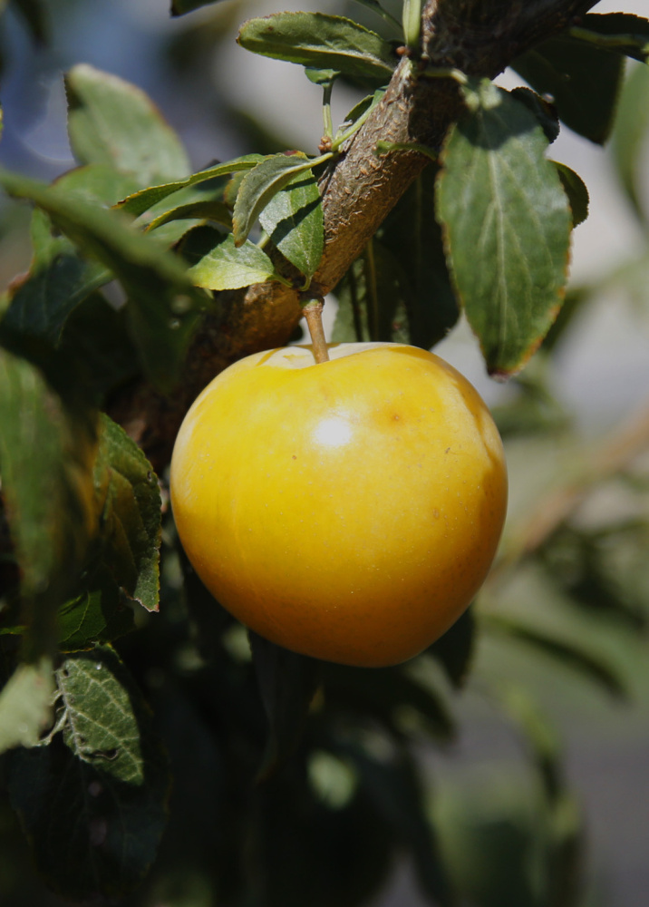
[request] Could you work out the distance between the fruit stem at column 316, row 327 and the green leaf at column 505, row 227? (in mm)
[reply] 36 mm
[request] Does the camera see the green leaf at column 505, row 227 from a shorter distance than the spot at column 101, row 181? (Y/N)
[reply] Y
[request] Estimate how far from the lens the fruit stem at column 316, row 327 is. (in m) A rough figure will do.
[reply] 0.15 m
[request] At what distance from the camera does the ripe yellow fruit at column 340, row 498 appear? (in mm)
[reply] 140 mm
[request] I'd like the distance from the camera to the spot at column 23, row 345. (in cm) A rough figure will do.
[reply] 13 cm
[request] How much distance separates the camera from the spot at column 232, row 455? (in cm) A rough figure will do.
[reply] 14 cm
